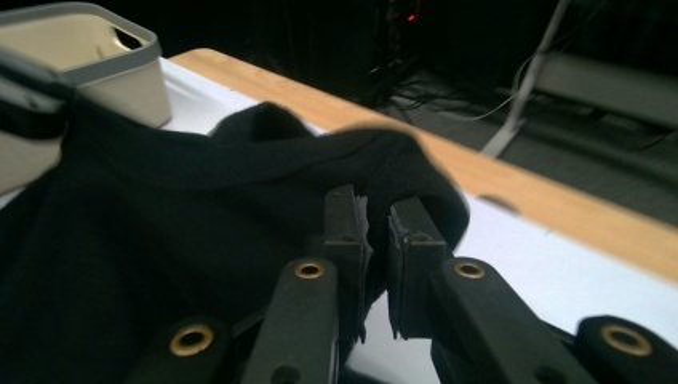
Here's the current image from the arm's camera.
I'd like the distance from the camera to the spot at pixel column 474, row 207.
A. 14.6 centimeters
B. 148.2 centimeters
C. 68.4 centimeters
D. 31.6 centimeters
D. 31.6 centimeters
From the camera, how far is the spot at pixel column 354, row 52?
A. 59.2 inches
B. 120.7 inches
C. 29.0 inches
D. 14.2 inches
A. 59.2 inches
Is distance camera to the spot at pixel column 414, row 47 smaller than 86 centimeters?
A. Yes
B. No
B. No
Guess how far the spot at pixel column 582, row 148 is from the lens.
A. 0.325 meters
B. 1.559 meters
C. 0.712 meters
B. 1.559 meters
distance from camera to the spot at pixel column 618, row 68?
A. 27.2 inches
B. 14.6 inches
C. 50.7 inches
C. 50.7 inches
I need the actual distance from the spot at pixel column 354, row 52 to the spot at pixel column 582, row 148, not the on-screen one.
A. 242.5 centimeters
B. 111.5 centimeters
B. 111.5 centimeters
